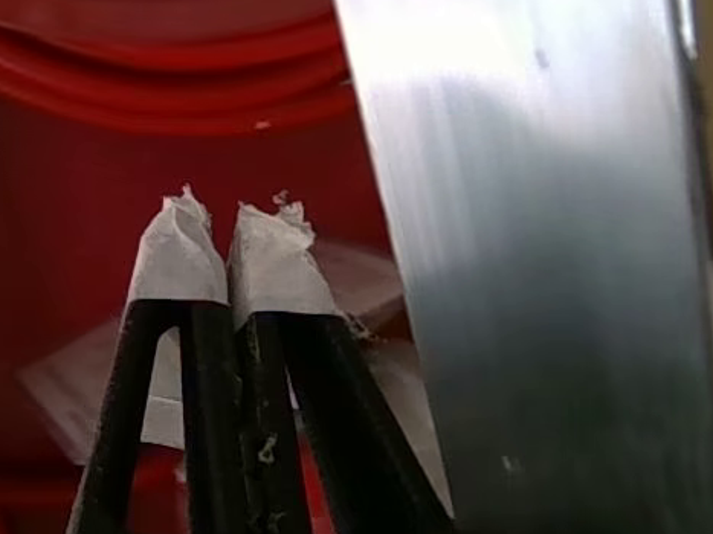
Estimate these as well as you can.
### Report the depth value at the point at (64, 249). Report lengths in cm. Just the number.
53

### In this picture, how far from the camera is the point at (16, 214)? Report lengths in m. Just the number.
0.51

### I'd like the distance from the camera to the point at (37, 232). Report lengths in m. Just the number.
0.52

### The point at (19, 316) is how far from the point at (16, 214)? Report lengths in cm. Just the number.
6

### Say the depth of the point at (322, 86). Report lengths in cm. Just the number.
48

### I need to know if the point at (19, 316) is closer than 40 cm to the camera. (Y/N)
N

